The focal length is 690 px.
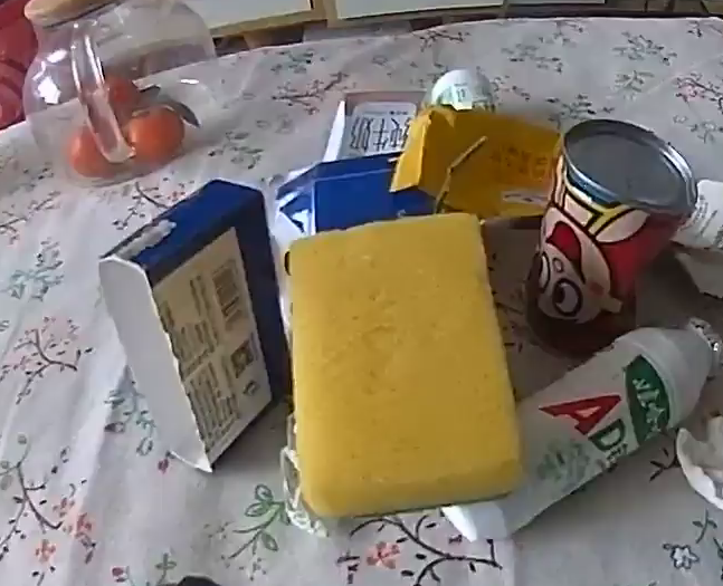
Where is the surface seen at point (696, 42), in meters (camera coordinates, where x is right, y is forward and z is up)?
(0.241, 0.454, 0.200)

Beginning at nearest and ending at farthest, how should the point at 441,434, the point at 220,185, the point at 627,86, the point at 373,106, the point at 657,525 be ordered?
1. the point at 441,434
2. the point at 657,525
3. the point at 220,185
4. the point at 373,106
5. the point at 627,86

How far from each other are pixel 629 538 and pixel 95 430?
0.22 meters

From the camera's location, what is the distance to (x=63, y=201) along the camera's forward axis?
1.394ft

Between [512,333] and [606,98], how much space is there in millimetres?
211

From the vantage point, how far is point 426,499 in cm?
17.1

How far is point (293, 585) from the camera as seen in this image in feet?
0.71

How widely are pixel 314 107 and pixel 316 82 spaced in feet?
0.12

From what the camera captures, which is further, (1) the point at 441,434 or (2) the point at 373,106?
(2) the point at 373,106

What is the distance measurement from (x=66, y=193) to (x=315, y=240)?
29.2 centimetres

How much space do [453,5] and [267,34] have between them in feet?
0.88

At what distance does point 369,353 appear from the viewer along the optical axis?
7.36 inches

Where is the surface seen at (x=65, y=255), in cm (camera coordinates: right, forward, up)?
(-17.5, 37.8, 2.7)

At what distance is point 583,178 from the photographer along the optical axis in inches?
8.41

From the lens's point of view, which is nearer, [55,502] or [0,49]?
[55,502]

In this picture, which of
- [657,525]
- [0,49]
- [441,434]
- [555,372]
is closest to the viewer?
[441,434]

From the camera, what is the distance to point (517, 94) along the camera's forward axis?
42.1 cm

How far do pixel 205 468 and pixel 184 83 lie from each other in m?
0.28

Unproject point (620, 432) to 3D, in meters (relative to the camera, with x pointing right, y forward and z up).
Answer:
(0.082, 0.204, -0.044)

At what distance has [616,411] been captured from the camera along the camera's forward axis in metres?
0.20

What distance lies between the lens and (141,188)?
1.341 ft

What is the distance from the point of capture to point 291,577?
21.8 centimetres
